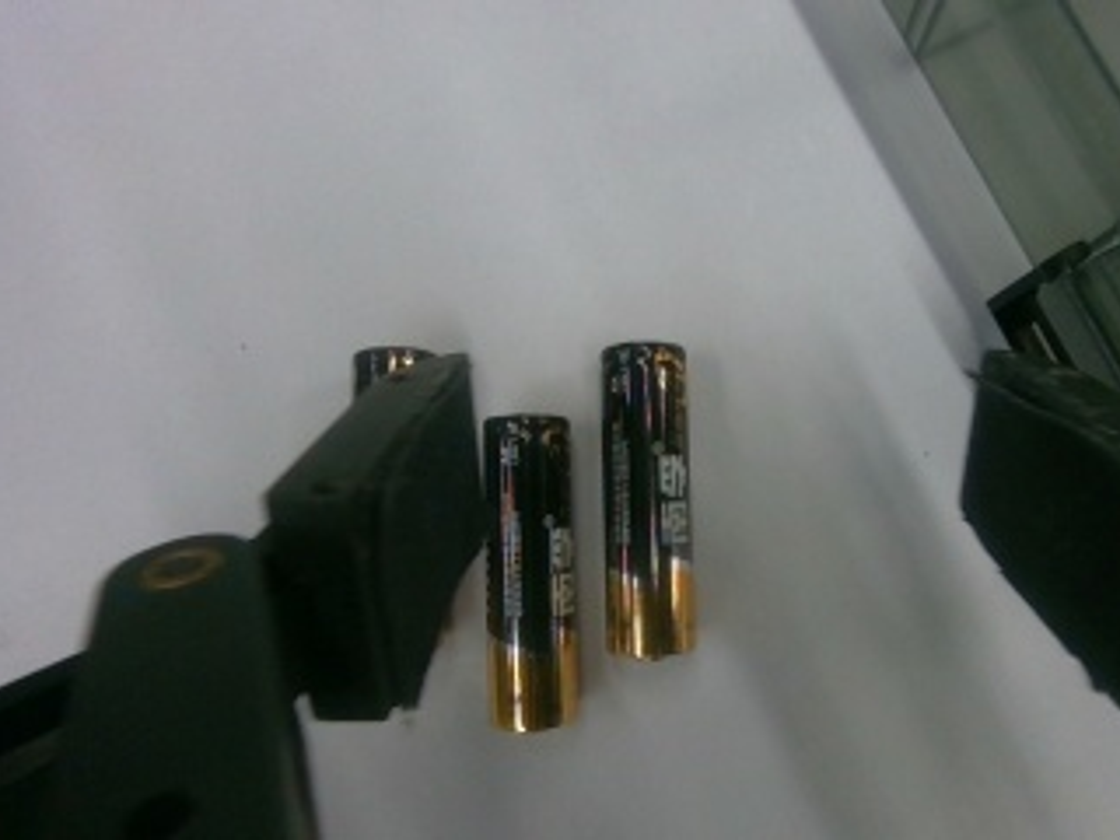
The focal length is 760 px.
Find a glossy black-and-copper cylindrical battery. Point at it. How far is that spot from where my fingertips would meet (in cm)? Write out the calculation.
Where the fingertips would meet: at (727, 464), depth: about 11.2 cm
Glossy black-and-copper cylindrical battery: at (526, 439), depth: about 11.8 cm
Ahead = object depth - fingertip depth = 11.8 - 11.2 = 0.6 cm
Right of the fingertips: about -3.1 cm
Down from the fingertips: about -0.3 cm
Distance = sqrt(ahead^2 + right^2 + down^2) = sqrt(0.6^2 + (-3.1)^2 + (-0.3)^2) = 3.2 cm
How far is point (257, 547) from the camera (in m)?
0.069
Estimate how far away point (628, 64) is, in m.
0.137
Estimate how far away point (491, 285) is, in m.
0.134
